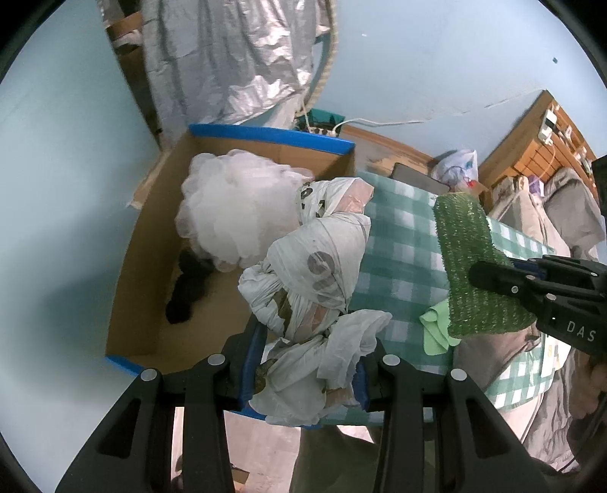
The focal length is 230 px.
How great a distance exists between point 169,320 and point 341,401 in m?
0.251

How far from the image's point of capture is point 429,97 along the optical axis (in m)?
0.873

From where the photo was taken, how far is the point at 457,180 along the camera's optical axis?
3.383 feet

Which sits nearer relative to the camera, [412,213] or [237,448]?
[412,213]

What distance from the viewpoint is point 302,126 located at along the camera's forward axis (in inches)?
45.95

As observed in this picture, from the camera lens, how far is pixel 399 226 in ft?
1.128

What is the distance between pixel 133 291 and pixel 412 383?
26.8cm

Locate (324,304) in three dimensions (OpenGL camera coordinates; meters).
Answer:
(0.009, -0.020, -0.093)

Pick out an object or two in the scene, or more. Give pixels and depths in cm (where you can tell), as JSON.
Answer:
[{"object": "white mesh bath pouf", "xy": [228, 216]}, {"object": "cardboard box", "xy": [133, 288], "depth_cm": 20.7}, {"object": "knotted white plastic bag", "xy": [311, 281], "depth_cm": 9.0}]

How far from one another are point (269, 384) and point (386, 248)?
291 millimetres

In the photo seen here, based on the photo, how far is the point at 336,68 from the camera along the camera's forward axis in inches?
35.41

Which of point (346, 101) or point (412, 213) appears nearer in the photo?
point (412, 213)

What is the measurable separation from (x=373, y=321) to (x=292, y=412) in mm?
52

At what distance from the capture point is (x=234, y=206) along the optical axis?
20.5 centimetres

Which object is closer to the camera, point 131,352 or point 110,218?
point 131,352

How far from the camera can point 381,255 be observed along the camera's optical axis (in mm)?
326

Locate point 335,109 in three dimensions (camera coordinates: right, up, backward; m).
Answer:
(0.198, 0.864, -1.168)

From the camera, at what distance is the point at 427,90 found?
0.837m
